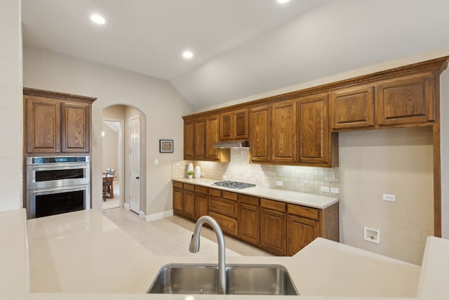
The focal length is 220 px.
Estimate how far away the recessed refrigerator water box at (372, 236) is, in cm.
273.8
